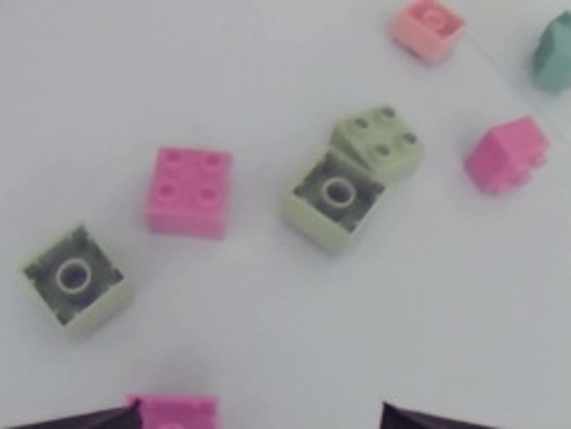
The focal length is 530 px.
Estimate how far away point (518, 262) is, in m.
0.234
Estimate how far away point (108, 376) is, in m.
0.195
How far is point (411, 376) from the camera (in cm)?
20.8
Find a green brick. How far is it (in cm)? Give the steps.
Pixel: (374, 136)
Edges: (349, 117), (415, 165)
Span in the image = sqrt((415 - 349)^2 + (165 - 117)^2) = 82 px
Real span ≈ 3.6 cm
Distance from the camera = focal length * real span / span in the image = 530 * 3.6 / 82 = 23.3 cm
